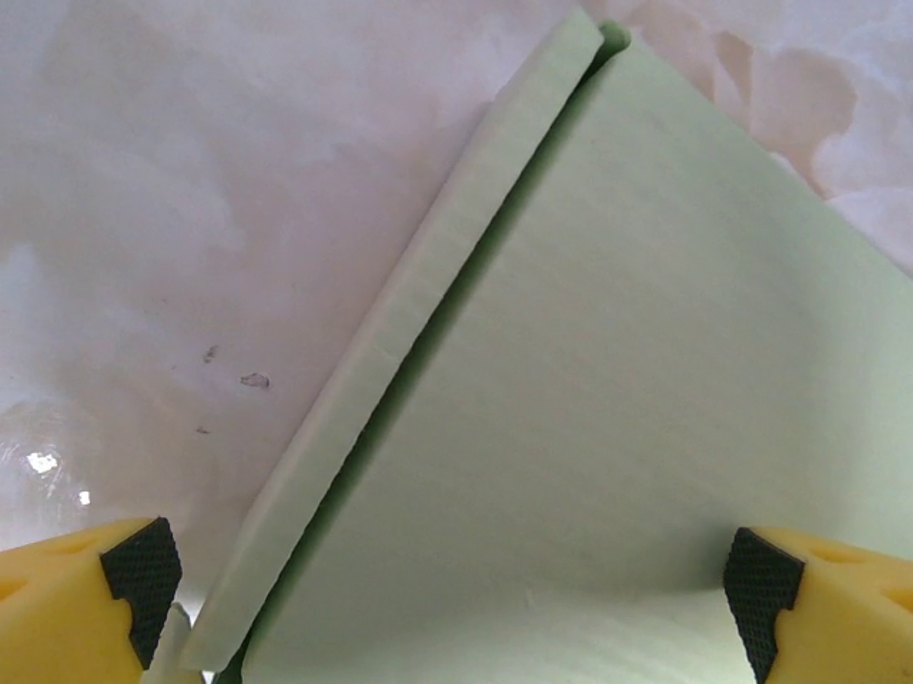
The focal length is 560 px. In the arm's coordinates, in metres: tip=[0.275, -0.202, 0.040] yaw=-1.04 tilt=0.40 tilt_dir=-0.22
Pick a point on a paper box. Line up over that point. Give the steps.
Paper box: pixel (642, 399)
Spot straight below the gripper: (451, 551)
Offset right in the picture ≈ 0.029 m
Offset up in the picture ≈ 0.026 m
Picture right, in the arm's axes = (cos(yaw), sin(yaw)) = (cos(-1.04), sin(-1.04)) = (0.506, -0.862)
Picture up, in the arm's axes = (-sin(yaw), cos(yaw)) = (0.862, 0.506)
Move = offset right × picture right + offset up × picture up = 0.029 × (0.506, -0.862) + 0.026 × (0.862, 0.506) = (0.037, -0.012) m
Goal = tip + move = (0.275, -0.202) + (0.037, -0.012) = (0.312, -0.214) m
Length of the move = √(0.037² + (-0.012)²) = 0.039 m
Already lined up (within 0.02 m)? 0.039 ≥ 0.02, so no
